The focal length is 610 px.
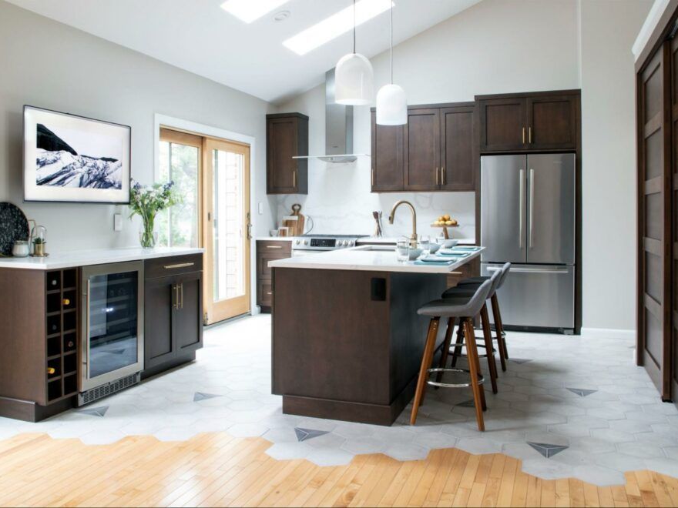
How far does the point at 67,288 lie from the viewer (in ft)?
11.5

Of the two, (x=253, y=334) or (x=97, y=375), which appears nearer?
(x=97, y=375)

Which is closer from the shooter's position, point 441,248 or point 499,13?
point 441,248

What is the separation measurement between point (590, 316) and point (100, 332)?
4.41m

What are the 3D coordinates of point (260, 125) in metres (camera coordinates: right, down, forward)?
(-0.91, -1.48, 7.00)

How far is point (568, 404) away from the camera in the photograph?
371cm

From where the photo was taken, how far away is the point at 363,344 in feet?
11.0

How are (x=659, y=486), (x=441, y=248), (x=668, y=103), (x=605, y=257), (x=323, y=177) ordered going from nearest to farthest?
(x=659, y=486)
(x=668, y=103)
(x=441, y=248)
(x=605, y=257)
(x=323, y=177)

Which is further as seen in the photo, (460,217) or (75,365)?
(460,217)

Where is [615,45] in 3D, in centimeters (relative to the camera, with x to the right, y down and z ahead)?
(256, -194, 567)

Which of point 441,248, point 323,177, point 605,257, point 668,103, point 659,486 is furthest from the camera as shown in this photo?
point 323,177

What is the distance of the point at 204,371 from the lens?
14.7 feet

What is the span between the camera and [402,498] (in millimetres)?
2451

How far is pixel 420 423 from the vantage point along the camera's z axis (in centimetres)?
333

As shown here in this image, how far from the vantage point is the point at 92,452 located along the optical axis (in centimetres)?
291

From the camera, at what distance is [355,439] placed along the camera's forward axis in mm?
3099

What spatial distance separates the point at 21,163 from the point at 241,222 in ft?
10.0

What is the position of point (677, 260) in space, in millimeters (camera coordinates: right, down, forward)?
(1835, 36, 3326)

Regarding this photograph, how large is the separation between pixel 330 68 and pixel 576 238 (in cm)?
324

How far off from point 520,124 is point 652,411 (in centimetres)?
328

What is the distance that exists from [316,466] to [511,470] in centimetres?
87

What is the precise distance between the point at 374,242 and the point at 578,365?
2.56 meters

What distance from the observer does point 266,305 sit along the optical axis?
7052 mm
